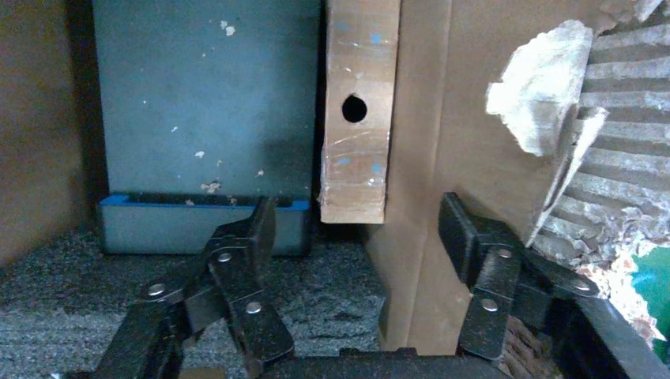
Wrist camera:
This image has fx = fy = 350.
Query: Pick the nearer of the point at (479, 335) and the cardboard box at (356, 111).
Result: the point at (479, 335)
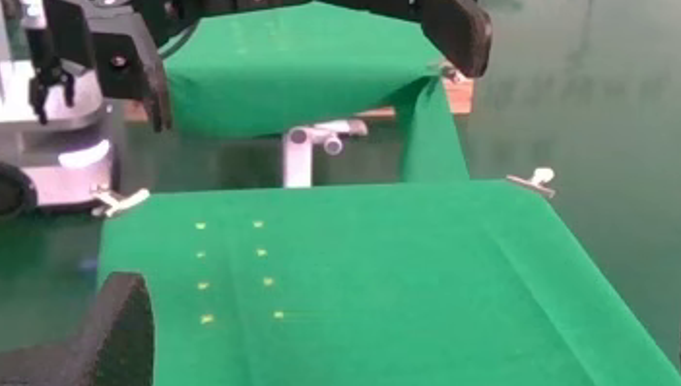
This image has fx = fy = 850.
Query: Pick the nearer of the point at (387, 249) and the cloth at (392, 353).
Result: the cloth at (392, 353)
